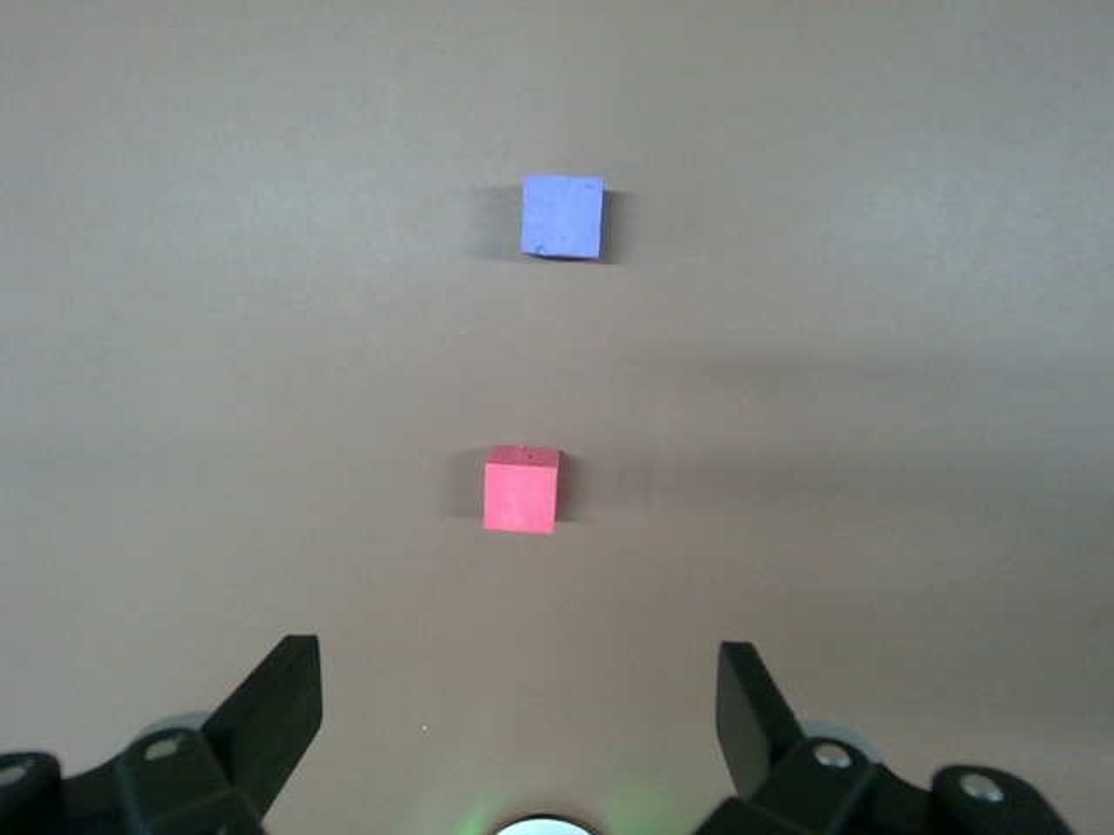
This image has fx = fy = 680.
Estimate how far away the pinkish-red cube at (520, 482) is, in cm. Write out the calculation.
Actual size: about 7.7 cm
Edges: (517, 530), (524, 445)
Size in the image = sqrt((524 - 517)^2 + (530 - 445)^2) = 85 px
Depth = focal length * actual size / size in the image = 680 * 7.7 / 85 = 61.6 cm
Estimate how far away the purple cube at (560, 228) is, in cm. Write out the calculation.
Actual size: about 6.1 cm
Edges: (559, 258), (564, 176)
Size in the image = sqrt((564 - 559)^2 + (258 - 176)^2) = 82 px
Depth = focal length * actual size / size in the image = 680 * 6.1 / 82 = 50.6 cm
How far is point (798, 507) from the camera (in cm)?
62.6
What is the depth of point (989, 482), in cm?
61.7
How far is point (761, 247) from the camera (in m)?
0.577
